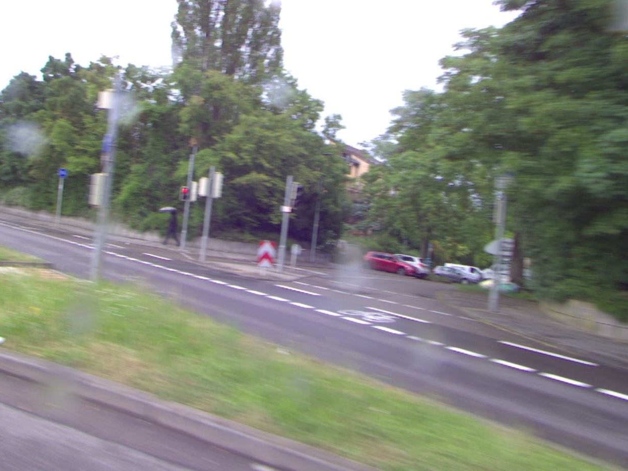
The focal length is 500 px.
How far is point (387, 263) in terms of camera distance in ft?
120

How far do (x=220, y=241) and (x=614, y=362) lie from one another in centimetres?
1837

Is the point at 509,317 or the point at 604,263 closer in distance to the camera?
the point at 604,263

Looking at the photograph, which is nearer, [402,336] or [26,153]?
[402,336]

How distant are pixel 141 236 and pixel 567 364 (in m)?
20.3

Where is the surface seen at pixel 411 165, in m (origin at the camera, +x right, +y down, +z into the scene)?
(3.83, -2.70, 20.58)

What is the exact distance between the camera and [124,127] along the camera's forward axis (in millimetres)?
24331

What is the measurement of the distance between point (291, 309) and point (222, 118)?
73.5ft

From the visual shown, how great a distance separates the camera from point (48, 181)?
28718 millimetres

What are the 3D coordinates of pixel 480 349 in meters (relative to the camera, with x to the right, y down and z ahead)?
(2.71, 1.82, 8.67)

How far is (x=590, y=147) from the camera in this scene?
9936mm

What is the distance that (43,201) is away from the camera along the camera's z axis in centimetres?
2946

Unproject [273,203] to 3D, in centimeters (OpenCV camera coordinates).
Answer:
(-204, -155, 2473)

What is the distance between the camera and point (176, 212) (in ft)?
75.6

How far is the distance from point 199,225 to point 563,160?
684 inches

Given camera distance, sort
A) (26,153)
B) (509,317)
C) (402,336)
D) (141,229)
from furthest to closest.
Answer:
1. (26,153)
2. (141,229)
3. (509,317)
4. (402,336)

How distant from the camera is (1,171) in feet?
104

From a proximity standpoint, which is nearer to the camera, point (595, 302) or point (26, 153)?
point (595, 302)

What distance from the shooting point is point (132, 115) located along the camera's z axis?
24.6 metres

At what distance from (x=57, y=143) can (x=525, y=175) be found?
75.0 feet

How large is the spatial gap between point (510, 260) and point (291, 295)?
47.5 feet

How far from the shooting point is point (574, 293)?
43.4 ft

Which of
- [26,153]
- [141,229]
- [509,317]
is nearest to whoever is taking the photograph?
[509,317]
